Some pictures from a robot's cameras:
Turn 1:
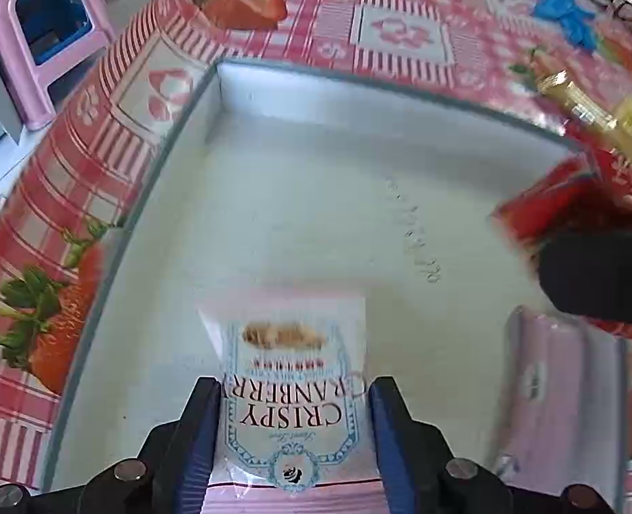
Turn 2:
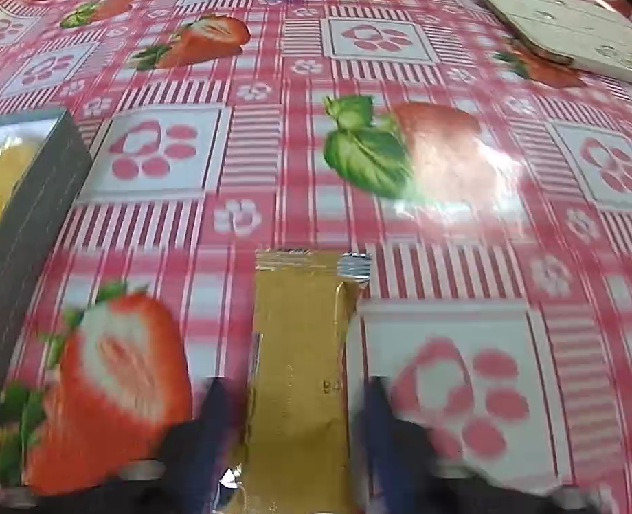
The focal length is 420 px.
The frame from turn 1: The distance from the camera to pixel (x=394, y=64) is 26.0 cm.
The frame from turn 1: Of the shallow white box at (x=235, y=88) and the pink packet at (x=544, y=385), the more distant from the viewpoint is the shallow white box.
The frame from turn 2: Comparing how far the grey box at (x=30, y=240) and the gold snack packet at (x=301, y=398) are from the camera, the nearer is the gold snack packet.
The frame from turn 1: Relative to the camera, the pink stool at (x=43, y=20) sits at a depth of 82.0 cm.
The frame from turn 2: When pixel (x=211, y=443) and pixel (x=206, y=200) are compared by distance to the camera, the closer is pixel (x=211, y=443).
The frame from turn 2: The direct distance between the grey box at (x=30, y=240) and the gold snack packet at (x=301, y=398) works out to 12.1 cm.
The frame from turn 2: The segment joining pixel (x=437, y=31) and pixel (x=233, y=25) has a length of 15.2 cm.
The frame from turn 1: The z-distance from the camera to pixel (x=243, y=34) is 26.2 cm.
